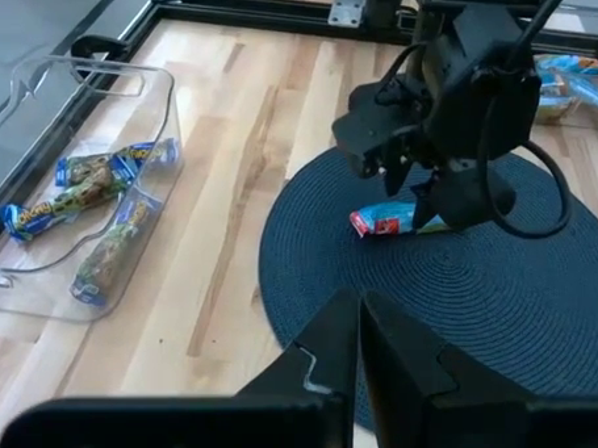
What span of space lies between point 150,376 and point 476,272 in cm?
31.9

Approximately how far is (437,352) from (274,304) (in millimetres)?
336

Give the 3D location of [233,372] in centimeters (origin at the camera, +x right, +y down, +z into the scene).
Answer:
(-5.5, 12.6, 36.1)

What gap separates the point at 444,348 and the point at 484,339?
347 mm

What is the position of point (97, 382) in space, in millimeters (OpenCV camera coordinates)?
(-166, 132, 356)

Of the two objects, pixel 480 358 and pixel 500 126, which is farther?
pixel 480 358

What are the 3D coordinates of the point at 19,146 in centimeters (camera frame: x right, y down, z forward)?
(-32.0, -8.9, 50.1)

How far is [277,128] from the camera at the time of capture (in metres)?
0.555

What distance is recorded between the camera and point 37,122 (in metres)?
0.522

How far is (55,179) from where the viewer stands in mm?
486

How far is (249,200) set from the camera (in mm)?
480

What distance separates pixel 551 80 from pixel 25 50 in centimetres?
250.3

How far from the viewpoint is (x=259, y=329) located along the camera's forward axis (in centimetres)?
38.6

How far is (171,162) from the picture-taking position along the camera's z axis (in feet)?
1.620

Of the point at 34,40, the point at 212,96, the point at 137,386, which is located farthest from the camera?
the point at 34,40

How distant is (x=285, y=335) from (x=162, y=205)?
0.205 m

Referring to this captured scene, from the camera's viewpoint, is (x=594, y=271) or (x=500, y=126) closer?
(x=500, y=126)

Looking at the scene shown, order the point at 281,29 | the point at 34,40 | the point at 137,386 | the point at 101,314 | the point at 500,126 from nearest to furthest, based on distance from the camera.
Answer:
the point at 500,126
the point at 137,386
the point at 101,314
the point at 281,29
the point at 34,40

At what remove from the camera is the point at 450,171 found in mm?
328

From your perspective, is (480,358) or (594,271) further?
(594,271)

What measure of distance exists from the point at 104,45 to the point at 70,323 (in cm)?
41.9

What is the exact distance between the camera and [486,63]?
0.231 meters

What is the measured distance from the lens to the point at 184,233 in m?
0.451
